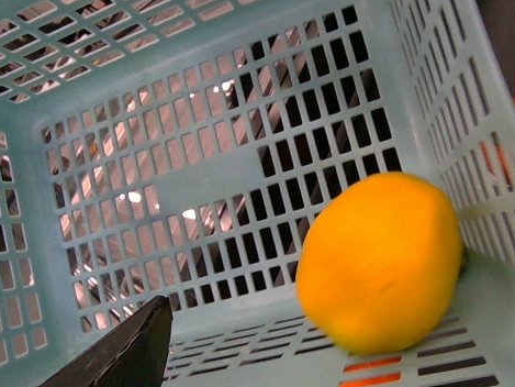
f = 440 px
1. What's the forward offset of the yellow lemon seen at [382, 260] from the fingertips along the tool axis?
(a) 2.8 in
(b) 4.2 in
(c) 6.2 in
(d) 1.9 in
a
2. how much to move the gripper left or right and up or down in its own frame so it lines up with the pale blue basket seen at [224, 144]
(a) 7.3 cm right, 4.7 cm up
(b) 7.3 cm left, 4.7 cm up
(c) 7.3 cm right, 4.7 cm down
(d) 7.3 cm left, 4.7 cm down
d
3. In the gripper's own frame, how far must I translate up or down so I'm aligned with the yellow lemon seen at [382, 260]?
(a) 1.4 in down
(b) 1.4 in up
a
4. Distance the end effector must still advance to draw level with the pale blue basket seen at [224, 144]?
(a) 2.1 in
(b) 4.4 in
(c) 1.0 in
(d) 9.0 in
d
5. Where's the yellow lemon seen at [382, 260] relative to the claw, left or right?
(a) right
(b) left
a
